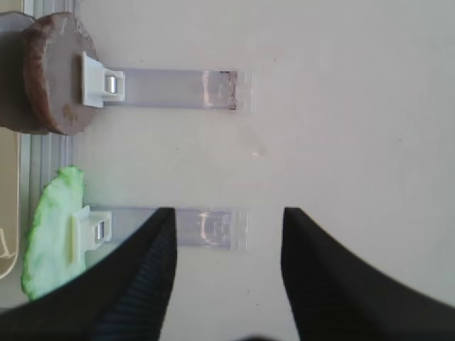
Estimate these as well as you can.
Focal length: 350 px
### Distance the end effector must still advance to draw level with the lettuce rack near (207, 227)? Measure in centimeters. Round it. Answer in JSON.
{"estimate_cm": 17}

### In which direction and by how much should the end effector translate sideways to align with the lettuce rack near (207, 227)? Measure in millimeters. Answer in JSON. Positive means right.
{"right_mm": -19}

